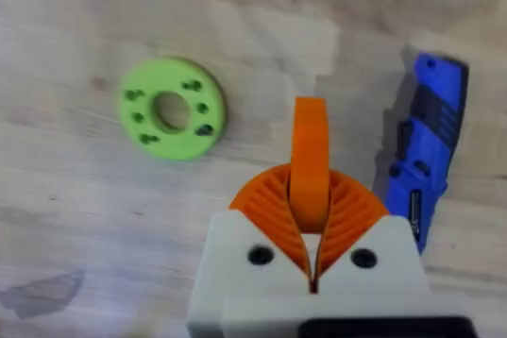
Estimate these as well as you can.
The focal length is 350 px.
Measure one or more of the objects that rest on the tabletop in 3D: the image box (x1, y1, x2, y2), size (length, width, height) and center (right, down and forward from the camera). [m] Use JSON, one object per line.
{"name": "green plastic ring", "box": [119, 59, 226, 160], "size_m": [0.090, 0.086, 0.021], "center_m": [-0.069, -0.054, 0.323]}

